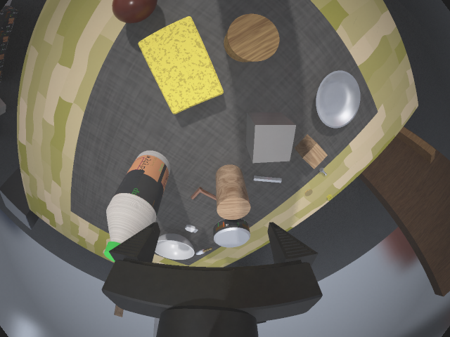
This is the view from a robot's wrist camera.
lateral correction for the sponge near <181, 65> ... left: 1.6 inches
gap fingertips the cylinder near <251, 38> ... 7.4 inches
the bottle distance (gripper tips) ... 3.8 inches
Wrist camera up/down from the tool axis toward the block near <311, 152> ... up
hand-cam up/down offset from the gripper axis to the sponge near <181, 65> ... up: 6.1 inches
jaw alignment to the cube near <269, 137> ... right: 2.7 inches, up: 2.6 inches
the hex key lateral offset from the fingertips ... left: 1.0 inches
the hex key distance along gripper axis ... 6.1 inches
